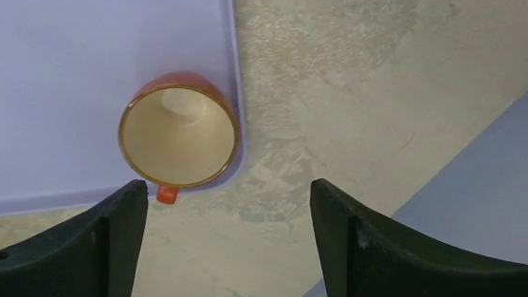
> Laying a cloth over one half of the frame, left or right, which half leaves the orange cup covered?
left
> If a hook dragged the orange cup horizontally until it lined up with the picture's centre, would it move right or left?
right
